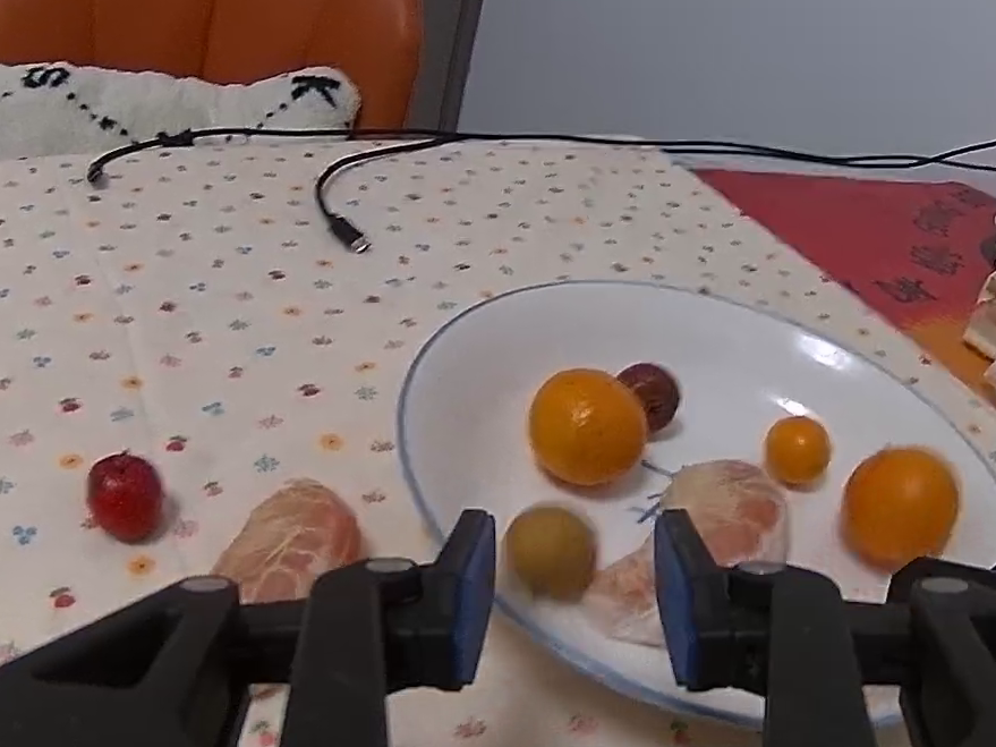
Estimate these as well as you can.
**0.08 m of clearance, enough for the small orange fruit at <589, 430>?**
Yep

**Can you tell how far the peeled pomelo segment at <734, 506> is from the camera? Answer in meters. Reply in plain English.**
The camera is 0.256 m from the peeled pomelo segment at <734, 506>.

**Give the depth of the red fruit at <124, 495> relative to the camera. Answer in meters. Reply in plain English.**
Around 0.209 m.

